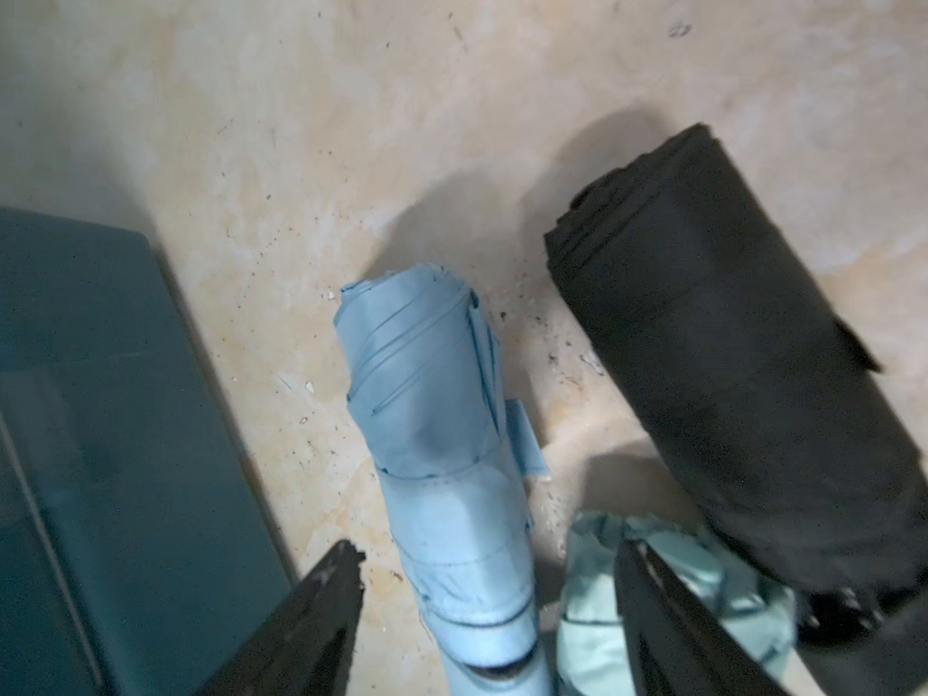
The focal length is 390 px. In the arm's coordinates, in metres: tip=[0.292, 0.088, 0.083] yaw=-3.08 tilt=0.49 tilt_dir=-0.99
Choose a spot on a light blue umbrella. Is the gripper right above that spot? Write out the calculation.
Light blue umbrella: pixel (450, 443)
Going straight down, the gripper lands at: (500, 507)
Gap right in the image ≈ -0.015 m
Gap up in the image ≈ 0.020 m
Image right, in the arm's axes = (cos(yaw), sin(yaw)) = (cos(-3.08), sin(-3.08)) = (-0.998, -0.062)
Image up, in the arm's axes = (-sin(yaw), cos(yaw)) = (0.062, -0.998)
Move = gap right × image right + gap up × image up = -0.015 × (-0.998, -0.062) + 0.020 × (0.062, -0.998) = (0.016, -0.019) m
Goal = tip + move = (0.292, 0.088) + (0.016, -0.019) = (0.308, 0.069) m
Distance to move = √(0.016² + (-0.019)²) = 0.025 m
Lined up (within 0.02 m)? 0.025 ≥ 0.02, so no
